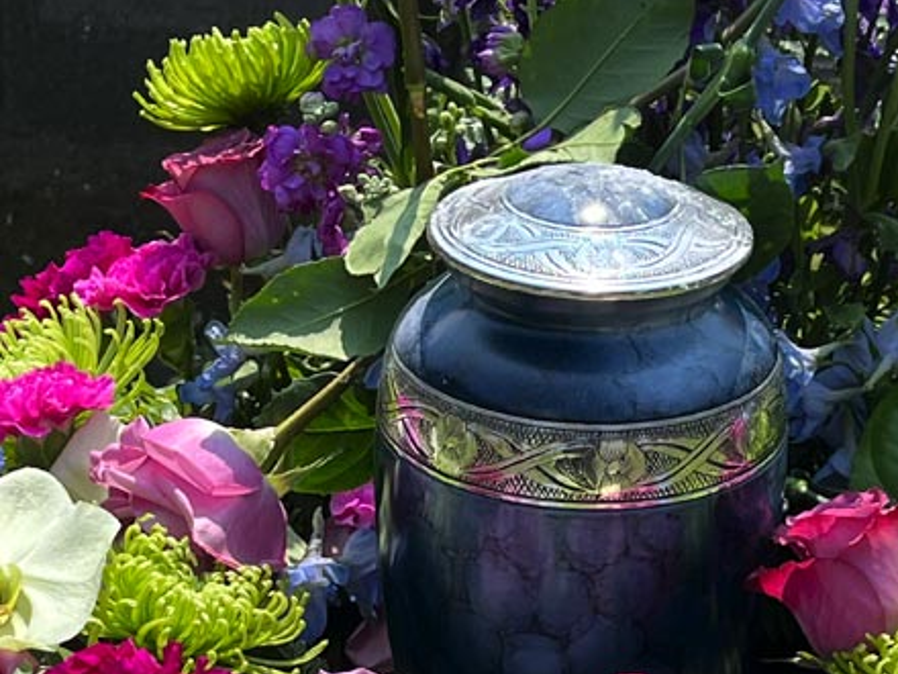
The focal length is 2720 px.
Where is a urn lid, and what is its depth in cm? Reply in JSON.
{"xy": [588, 233], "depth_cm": 104.2}
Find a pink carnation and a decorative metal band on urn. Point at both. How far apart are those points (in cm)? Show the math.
Pink carnation: at (147, 278), depth ≈ 128.5 cm
Decorative metal band on urn: at (580, 446), depth ≈ 102.9 cm
Gap in the image plane ≈ 22.0 cm
Depth gap = 128.5 − 102.9 = 25.6 cm
Straight-line distance = √(gap in the image plane² + depth gap²) = √(22.0² + 25.6²) = 33.8 cm
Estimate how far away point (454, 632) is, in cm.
108.3
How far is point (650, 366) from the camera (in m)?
1.038
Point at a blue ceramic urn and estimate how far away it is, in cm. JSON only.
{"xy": [578, 450], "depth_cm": 102.9}
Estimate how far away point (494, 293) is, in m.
1.033
